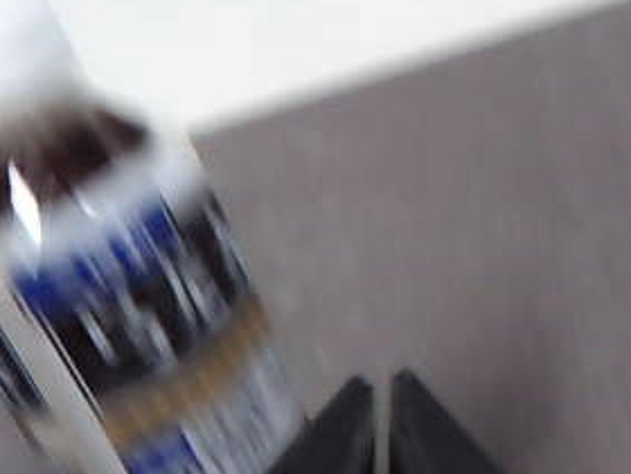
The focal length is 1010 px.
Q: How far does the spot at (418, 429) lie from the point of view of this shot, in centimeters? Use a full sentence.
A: The depth of the spot at (418, 429) is 10.6 centimeters.
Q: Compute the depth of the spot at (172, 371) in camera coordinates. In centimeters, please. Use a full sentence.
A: The camera sees the spot at (172, 371) at a depth of 22.0 centimeters.
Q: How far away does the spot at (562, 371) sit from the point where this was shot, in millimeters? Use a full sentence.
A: The distance between the lens and the spot at (562, 371) is 387 millimeters.
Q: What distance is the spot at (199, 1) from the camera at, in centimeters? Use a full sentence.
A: In this image, the depth of the spot at (199, 1) is roughly 69.9 centimeters.
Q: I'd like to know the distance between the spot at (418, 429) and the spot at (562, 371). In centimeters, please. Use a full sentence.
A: The real-world distance between the spot at (418, 429) and the spot at (562, 371) is approximately 29.5 centimeters.
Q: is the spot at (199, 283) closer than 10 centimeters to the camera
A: no
